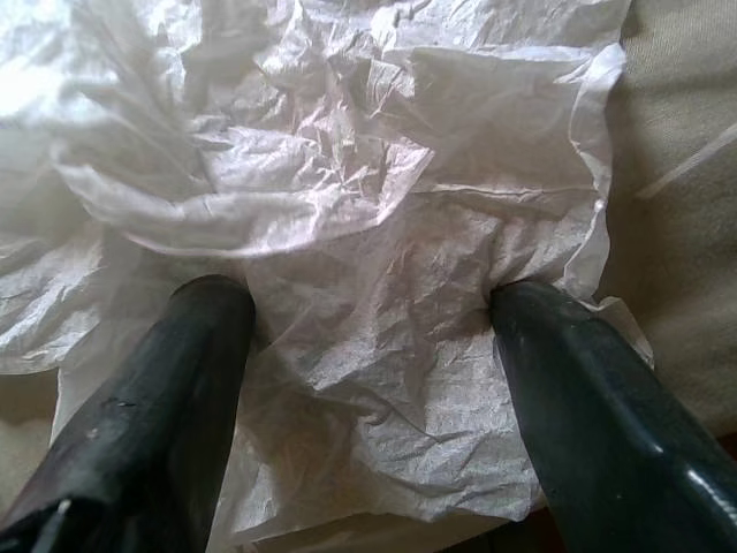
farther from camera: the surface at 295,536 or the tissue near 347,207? surface at 295,536
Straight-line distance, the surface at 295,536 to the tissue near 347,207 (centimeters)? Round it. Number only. 8
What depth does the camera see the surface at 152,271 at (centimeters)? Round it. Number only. 9
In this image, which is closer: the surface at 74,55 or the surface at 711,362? surface at 74,55
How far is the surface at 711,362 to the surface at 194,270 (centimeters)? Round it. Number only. 11
